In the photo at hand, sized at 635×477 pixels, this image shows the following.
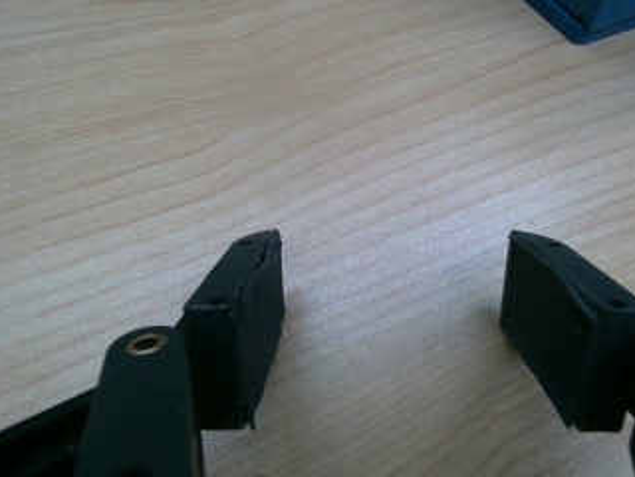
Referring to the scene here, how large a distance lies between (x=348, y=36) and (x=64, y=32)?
0.111 meters

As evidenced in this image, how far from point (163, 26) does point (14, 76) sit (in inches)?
2.19

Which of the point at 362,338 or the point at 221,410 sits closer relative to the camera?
the point at 221,410

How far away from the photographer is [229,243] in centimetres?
12.2

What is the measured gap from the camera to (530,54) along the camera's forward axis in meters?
0.154

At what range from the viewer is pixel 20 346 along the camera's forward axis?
11.1 centimetres

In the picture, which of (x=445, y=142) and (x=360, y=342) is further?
(x=445, y=142)

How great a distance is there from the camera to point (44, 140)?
14.7 centimetres

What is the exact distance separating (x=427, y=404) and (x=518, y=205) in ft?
0.208

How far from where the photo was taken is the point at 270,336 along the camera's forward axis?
0.292ft

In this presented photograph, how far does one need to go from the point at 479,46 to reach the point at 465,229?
3.23 inches

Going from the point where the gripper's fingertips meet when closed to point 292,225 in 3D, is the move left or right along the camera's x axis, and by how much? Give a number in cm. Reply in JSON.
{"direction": "left", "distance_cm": 2.5}

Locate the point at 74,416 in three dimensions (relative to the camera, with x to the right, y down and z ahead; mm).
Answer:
(-35, 26, 65)

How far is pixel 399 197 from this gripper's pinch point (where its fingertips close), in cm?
2.4

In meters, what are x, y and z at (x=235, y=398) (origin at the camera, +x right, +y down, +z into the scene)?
(-0.013, 0.026, 0.071)

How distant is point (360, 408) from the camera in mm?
97

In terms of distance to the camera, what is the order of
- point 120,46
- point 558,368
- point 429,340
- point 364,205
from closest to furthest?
point 558,368, point 429,340, point 364,205, point 120,46

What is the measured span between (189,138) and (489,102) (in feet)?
0.331

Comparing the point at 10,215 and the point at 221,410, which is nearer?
the point at 221,410

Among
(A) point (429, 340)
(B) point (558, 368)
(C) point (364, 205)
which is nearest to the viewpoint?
(B) point (558, 368)

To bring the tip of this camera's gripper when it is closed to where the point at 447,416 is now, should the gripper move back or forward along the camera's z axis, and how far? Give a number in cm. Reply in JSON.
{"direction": "back", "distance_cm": 1.8}

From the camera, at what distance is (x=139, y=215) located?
0.423ft

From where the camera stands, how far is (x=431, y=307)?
4.25 inches

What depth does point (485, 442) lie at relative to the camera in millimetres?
91

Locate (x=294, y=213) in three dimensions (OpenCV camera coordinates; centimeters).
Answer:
(-0.6, -0.7, 12.5)

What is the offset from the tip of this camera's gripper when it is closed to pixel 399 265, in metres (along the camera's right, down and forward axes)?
(0.004, 0.000, 0.002)

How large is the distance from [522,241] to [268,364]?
0.194 ft
